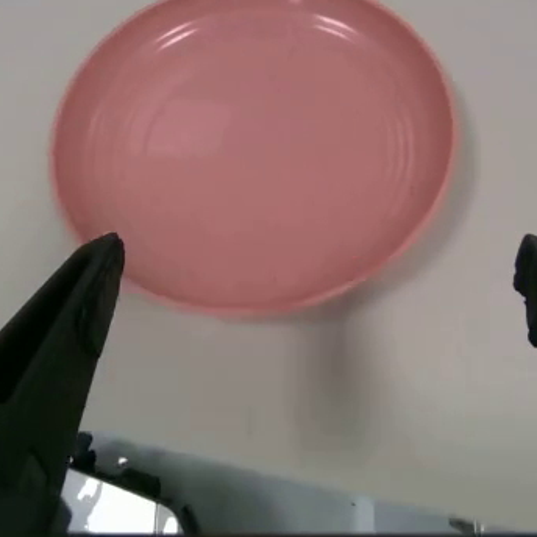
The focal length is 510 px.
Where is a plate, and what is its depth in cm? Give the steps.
Pixel: (252, 138)
Edges: (52, 148), (451, 148)
Apparent size = 451 − 52 = 399 px
Real size ≈ 16.5 cm
Distance from the camera = focal length × real size / apparent size = 510 × 16.5 / 399 = 21.1 cm
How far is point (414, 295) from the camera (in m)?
0.20
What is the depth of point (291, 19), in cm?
23.8
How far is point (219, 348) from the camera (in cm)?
19.5
